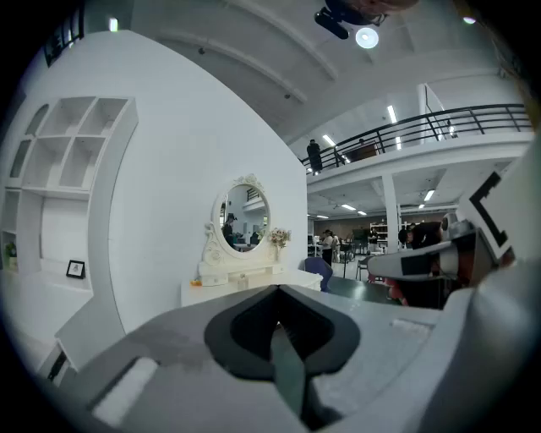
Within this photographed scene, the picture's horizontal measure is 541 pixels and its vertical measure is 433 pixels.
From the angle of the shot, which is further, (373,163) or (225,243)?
(373,163)

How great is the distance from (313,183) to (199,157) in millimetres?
3305

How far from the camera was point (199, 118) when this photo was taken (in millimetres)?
850

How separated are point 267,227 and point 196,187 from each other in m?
0.674

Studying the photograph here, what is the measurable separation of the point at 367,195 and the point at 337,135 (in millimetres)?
2433

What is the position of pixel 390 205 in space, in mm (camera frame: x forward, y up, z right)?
(2086, 271, 2452)

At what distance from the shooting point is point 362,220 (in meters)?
5.833

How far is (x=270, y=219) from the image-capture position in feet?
3.795

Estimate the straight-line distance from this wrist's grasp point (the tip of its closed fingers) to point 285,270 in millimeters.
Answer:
1039

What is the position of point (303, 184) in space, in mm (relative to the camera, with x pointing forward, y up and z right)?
(1625, 440, 406)

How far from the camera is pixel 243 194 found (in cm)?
106.2

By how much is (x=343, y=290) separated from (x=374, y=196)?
12.041 ft

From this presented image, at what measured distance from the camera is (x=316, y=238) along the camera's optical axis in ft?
17.384

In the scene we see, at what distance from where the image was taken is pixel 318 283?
88.2cm

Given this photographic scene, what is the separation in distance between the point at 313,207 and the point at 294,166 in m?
4.111

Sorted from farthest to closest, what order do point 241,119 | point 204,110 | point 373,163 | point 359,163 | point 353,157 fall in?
point 353,157 > point 359,163 > point 373,163 > point 241,119 > point 204,110

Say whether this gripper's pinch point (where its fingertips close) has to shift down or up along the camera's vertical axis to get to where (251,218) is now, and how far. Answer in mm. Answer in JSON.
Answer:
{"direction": "up", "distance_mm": 48}

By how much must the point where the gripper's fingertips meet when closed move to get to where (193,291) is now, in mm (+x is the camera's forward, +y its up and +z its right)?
(487, -364, -457)

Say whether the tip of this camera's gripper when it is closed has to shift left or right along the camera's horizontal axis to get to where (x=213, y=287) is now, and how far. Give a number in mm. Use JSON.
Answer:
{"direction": "left", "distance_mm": 367}

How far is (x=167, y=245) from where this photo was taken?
2.256 feet

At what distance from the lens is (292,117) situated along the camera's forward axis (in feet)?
11.793

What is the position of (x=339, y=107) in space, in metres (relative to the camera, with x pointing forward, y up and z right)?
(2.833, 3.303, 2.006)

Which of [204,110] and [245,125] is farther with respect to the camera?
[245,125]

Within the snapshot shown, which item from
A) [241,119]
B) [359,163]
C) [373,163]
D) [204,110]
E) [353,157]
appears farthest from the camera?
[353,157]

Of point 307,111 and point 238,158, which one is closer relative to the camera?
point 238,158

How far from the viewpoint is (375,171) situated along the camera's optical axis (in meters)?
2.298

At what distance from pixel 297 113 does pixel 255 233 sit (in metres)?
4.331
